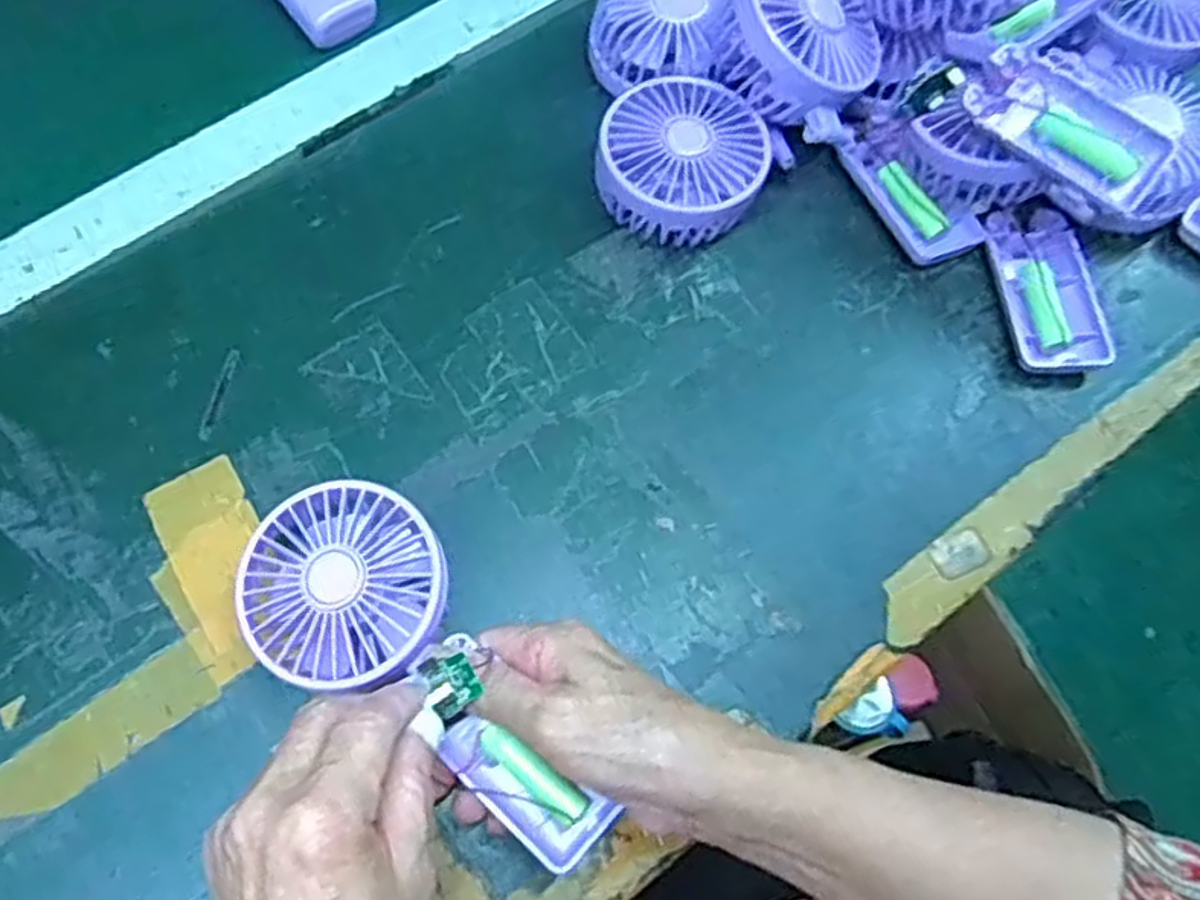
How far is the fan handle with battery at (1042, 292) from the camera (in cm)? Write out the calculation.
Endpoints: (1024, 211), (1071, 375)
Real span ~ 8.8 cm
Span in pixels = sqrt((1071 - 1024)**2 + (375 - 211)**2) = 171 px
Focal length ~ 930 px
Depth = focal length * real span / span in pixels = 930 * 8.8 / 171 = 47.9 cm
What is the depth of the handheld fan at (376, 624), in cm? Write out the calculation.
Endpoints: (246, 543), (623, 813)
Real span ~ 18.6 cm
Span in pixels = sqrt((623 - 246)**2 + (813 - 543)**2) = 464 px
Depth = focal length * real span / span in pixels = 930 * 18.6 / 464 = 37.3 cm
